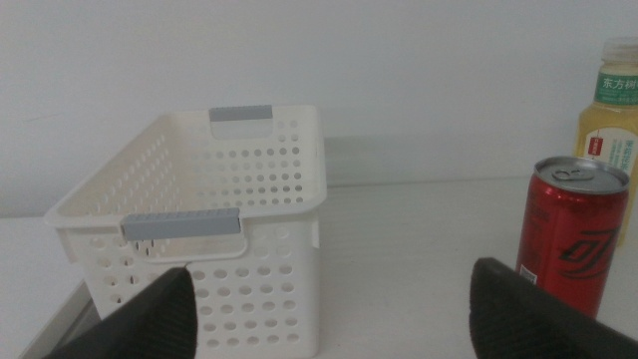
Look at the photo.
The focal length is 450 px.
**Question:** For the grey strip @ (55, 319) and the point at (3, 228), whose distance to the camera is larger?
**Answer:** point at (3, 228)

